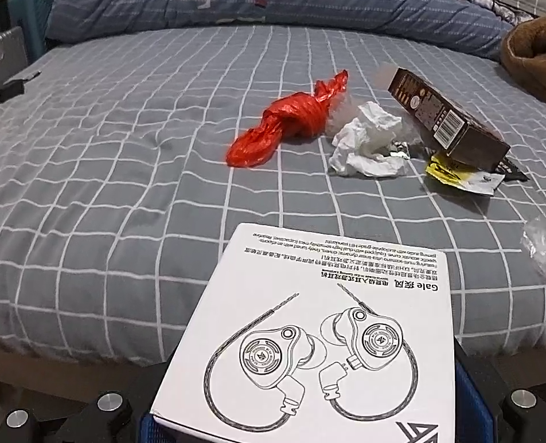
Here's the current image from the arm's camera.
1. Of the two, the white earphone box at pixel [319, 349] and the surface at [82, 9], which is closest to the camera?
white earphone box at pixel [319, 349]
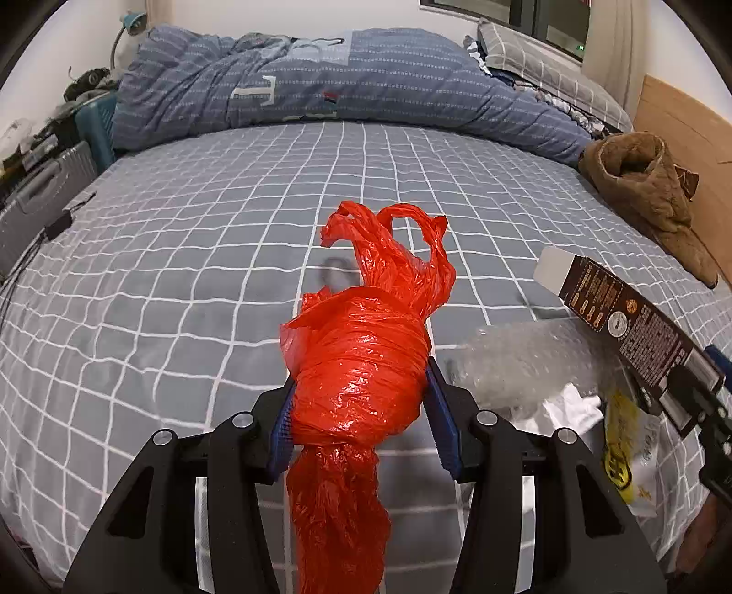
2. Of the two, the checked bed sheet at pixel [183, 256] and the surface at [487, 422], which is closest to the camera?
surface at [487, 422]
